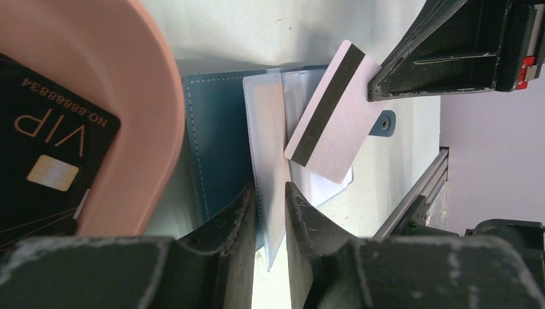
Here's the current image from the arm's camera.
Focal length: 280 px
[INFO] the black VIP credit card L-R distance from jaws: Left by 0.07 m.
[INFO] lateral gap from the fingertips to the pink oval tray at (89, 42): Left by 0.06 m.
